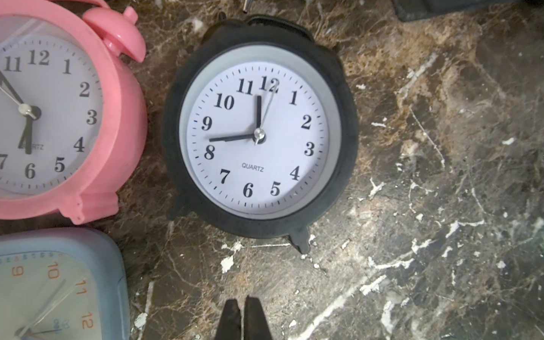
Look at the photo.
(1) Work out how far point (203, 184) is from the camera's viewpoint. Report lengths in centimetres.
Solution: 13.3 cm from the camera.
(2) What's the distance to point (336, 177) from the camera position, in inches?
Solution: It's 5.4 in away.
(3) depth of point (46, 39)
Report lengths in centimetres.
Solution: Looks like 12.2 cm.
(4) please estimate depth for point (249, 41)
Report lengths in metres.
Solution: About 0.130 m.
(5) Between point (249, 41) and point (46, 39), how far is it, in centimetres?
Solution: roughly 10.9 cm
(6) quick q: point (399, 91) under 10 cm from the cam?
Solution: No
